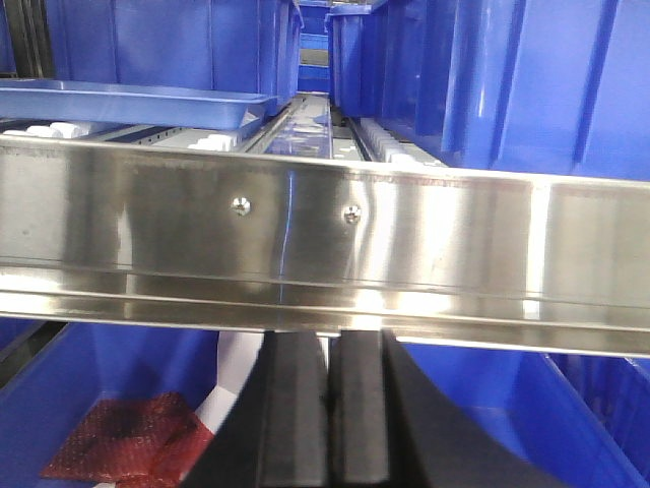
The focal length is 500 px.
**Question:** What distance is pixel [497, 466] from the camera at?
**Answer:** Around 6.6 cm

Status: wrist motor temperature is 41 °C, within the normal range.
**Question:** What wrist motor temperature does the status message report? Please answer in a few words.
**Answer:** 41 °C

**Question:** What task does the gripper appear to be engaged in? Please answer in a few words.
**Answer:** Apparently picking items from bins

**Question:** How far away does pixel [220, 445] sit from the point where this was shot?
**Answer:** Around 7.5 cm

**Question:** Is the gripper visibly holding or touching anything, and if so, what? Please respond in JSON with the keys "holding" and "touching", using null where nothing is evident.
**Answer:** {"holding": null, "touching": null}

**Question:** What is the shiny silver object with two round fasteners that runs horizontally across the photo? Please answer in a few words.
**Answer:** A metal beam or rail

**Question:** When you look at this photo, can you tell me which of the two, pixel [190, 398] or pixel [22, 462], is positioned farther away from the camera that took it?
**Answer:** Pixel [190, 398]

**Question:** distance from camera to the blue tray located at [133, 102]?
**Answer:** Around 47.9 cm

